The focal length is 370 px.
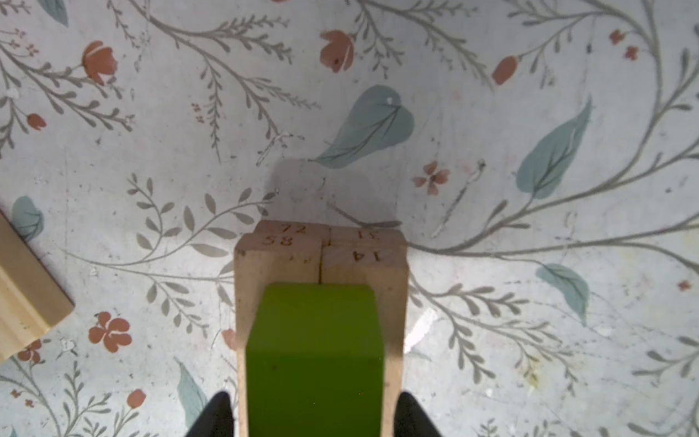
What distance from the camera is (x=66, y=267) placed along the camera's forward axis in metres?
0.131

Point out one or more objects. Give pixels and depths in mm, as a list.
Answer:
- lime green block (314, 364): 78 mm

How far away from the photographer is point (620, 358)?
150 millimetres

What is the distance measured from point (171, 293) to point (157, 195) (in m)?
0.036

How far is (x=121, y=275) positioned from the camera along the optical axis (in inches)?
5.24

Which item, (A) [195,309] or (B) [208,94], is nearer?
(B) [208,94]

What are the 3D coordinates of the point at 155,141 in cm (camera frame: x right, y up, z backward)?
(-6.6, 2.5, -12.0)

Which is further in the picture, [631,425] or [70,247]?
[631,425]

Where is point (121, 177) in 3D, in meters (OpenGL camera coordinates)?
(-0.080, 0.014, -0.123)

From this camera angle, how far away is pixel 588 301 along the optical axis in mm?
143

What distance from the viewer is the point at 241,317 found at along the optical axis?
107 millimetres

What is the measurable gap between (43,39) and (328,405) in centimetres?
13.4

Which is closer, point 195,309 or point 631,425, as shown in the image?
point 195,309

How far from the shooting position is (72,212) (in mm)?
126

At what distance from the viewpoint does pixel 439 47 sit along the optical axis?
0.117 m

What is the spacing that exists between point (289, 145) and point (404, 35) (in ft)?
0.159

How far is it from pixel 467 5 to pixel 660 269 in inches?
4.26

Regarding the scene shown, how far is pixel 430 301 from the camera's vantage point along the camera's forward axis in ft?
0.461
